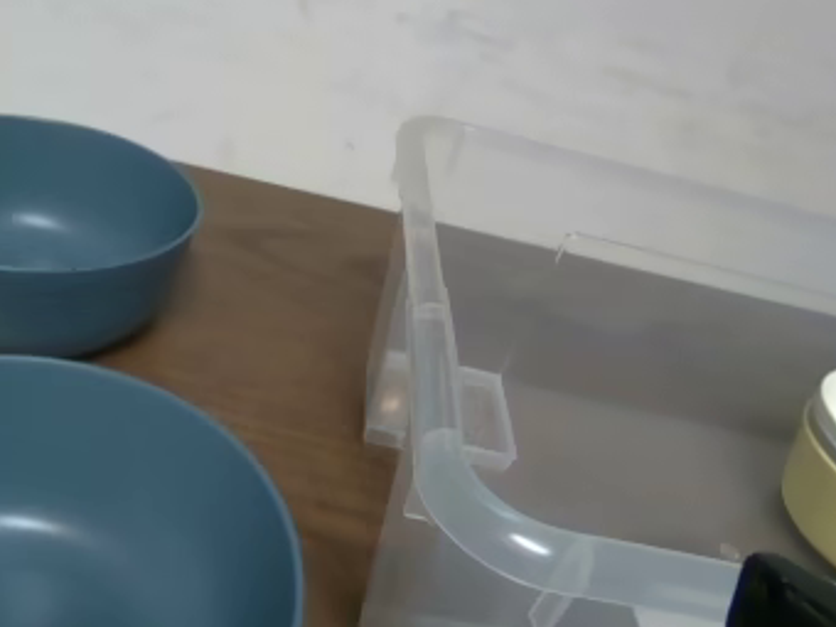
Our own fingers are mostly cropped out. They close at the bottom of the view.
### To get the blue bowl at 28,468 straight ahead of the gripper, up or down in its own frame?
Down.

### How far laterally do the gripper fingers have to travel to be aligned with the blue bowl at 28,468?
Left by 4.3 in.

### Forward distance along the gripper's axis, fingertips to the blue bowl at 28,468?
6.4 in.

